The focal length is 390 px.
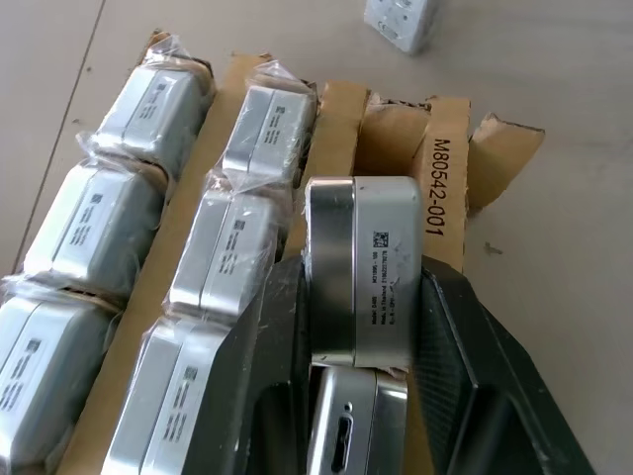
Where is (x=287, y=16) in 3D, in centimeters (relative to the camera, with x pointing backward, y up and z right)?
(-23.6, 13.7, -2.0)

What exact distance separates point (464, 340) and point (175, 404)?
0.074 m

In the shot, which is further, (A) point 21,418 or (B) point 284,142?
(B) point 284,142

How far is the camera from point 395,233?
0.078 m

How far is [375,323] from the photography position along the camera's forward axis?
0.081 m

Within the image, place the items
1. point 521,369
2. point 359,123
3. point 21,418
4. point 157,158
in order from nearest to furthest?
point 521,369 < point 21,418 < point 157,158 < point 359,123

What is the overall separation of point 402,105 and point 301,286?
0.346 ft

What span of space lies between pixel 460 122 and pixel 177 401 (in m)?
0.142

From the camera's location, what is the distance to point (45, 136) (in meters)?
0.186

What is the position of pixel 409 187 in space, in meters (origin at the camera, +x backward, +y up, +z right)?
(-0.081, 0.011, 0.019)

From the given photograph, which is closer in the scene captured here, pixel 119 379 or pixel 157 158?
pixel 119 379

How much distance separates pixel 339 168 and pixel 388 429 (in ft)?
0.293

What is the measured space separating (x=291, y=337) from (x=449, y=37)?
23.8 centimetres

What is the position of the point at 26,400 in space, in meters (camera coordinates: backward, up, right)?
(-0.097, -0.040, -0.074)

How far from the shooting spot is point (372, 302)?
0.262 ft

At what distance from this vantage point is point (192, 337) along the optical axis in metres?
0.106

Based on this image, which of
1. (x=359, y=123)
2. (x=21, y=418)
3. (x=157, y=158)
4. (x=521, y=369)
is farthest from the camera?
(x=359, y=123)

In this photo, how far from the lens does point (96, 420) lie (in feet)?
0.349

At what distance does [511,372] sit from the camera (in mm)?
61

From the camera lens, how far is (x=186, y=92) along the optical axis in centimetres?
14.7

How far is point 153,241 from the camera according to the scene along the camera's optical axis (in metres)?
0.131

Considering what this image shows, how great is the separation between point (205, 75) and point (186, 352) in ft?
0.354

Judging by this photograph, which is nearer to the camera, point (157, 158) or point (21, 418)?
point (21, 418)
